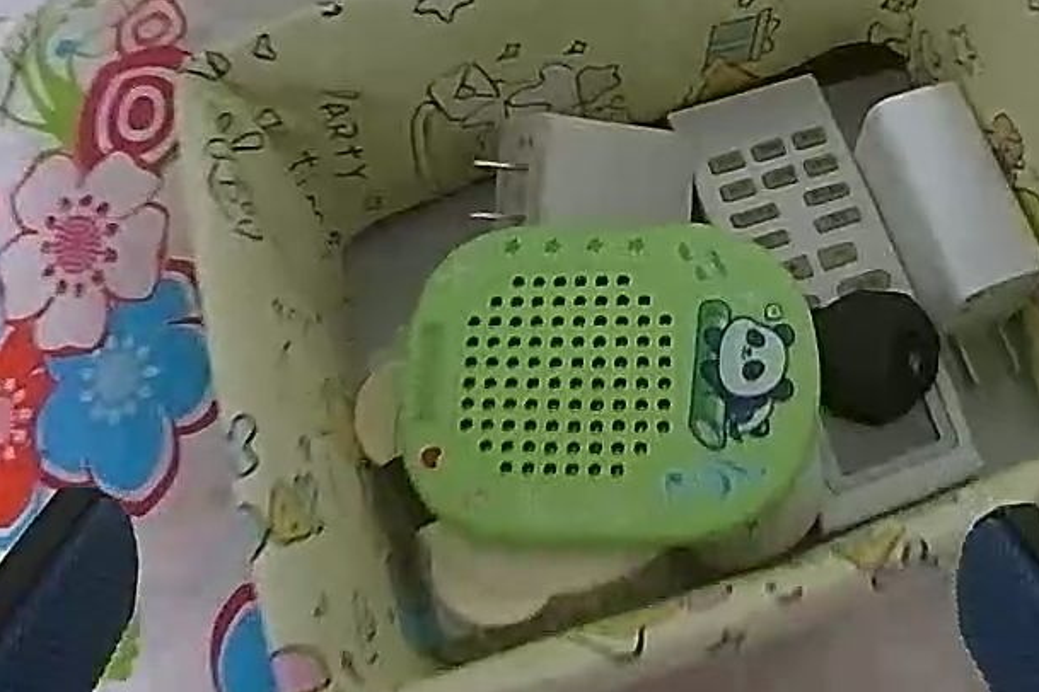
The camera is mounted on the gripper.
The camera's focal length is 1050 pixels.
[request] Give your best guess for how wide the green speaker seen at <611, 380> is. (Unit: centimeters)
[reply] 9.3 cm
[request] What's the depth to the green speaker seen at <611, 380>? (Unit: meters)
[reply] 0.223 m
